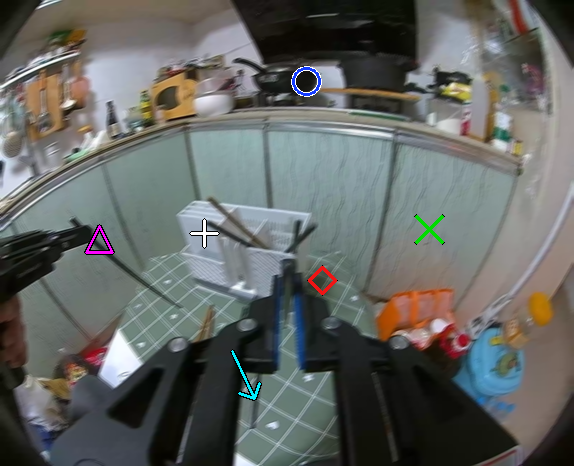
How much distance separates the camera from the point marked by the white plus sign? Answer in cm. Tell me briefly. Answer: The depth is 38 cm.
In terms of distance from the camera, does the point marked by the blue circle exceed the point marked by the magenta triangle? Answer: yep
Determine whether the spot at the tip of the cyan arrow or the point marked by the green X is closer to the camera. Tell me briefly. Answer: the spot at the tip of the cyan arrow
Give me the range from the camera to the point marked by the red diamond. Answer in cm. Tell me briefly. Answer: Roughly 49 cm from the viewpoint.
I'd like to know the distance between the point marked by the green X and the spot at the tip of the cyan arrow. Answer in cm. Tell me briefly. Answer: I'd say 68 cm.
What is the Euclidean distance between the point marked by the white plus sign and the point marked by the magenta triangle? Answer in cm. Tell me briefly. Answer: Straight line: 65 cm.
